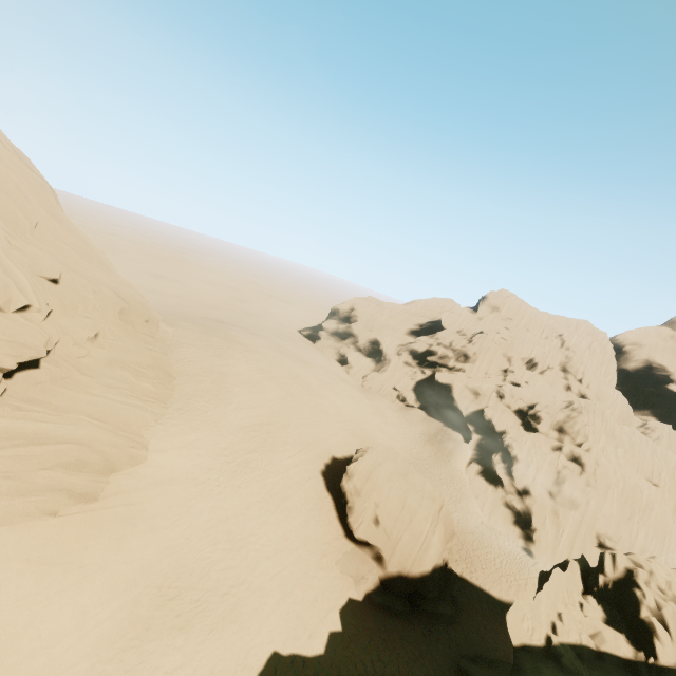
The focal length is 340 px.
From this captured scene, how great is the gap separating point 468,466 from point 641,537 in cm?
1611

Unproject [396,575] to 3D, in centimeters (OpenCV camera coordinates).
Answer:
(376, 1523, 2170)

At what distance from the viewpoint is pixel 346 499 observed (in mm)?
25047

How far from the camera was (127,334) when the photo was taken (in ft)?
85.0

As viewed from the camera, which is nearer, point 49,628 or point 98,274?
point 49,628

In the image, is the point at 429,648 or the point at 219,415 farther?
the point at 219,415

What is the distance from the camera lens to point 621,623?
1436 centimetres

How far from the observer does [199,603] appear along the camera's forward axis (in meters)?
15.7

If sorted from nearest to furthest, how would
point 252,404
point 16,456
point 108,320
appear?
point 16,456 → point 108,320 → point 252,404

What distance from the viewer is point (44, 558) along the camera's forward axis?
520 inches

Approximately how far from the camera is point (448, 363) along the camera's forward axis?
61.1 meters

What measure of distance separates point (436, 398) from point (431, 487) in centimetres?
3364

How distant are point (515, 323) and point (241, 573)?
6753 cm

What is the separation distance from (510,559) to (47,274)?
40.3 metres

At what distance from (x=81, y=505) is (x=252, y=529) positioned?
8868 mm

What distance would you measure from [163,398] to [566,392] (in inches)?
2460

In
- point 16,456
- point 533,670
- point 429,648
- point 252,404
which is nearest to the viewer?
point 533,670

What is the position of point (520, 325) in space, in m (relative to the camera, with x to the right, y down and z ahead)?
(36.59, -2.44, 67.88)

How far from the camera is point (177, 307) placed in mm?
73875

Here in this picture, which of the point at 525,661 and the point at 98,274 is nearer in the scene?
the point at 525,661

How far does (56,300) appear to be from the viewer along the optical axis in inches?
769

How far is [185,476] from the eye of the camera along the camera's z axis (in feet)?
67.4

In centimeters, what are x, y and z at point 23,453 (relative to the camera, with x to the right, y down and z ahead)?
(-1328, 489, 1428)
